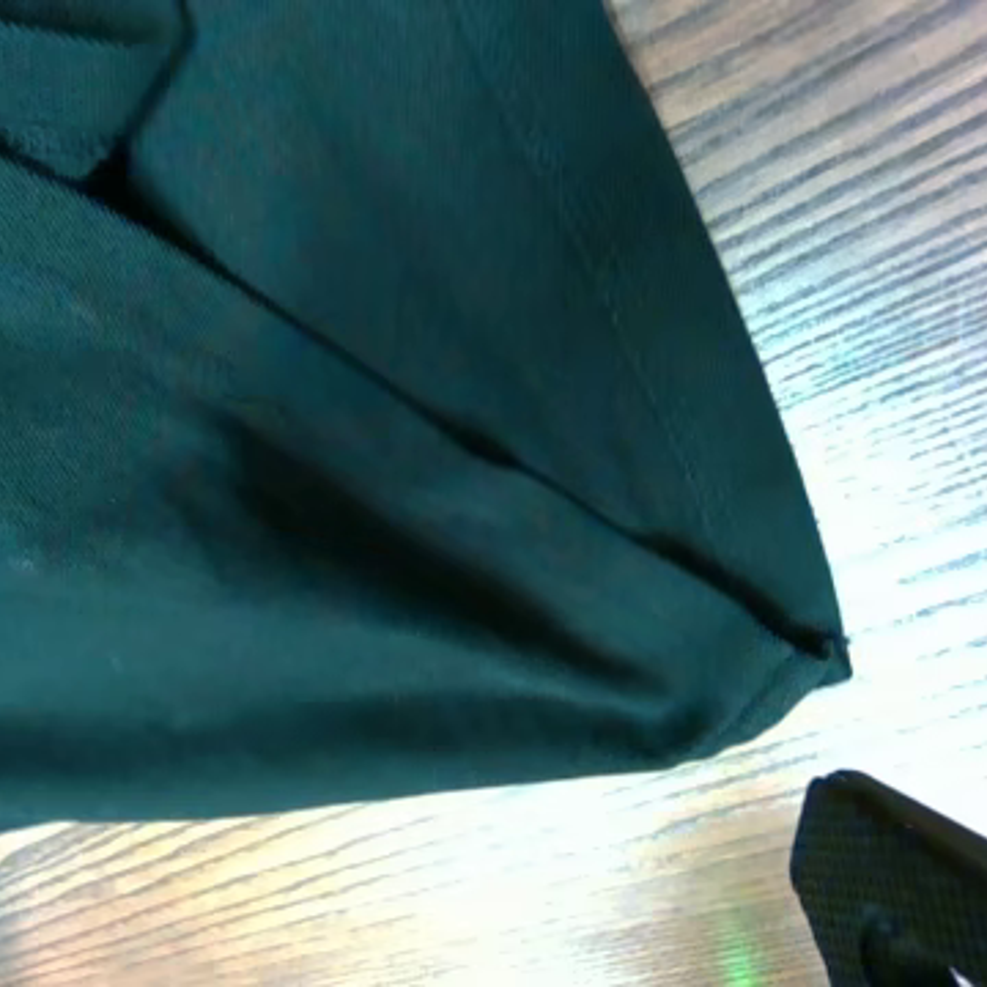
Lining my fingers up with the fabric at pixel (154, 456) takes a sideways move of 1.8 inches left.
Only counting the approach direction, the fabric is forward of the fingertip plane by 3.6 inches.
